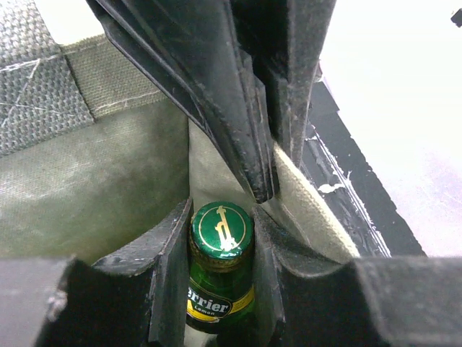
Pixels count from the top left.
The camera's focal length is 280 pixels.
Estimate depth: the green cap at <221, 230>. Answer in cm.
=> It's about 11.6 cm away.
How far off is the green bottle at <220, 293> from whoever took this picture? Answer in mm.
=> Close to 131 mm.
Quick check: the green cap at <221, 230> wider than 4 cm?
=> No.
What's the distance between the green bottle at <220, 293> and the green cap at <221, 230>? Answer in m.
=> Just about 0.035 m.
